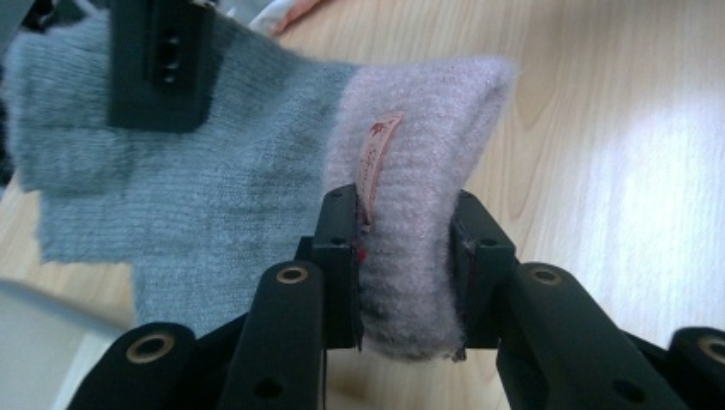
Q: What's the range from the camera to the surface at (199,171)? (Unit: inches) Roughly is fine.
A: 4 in
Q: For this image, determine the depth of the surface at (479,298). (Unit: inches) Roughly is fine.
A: 3 in
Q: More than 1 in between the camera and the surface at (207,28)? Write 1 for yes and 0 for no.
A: 1
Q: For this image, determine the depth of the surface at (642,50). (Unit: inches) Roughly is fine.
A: 9 in
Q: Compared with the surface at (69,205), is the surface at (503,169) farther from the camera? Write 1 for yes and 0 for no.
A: 1
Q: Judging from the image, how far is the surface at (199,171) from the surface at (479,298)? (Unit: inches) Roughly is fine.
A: 3 in
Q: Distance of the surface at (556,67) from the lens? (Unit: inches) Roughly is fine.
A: 9 in
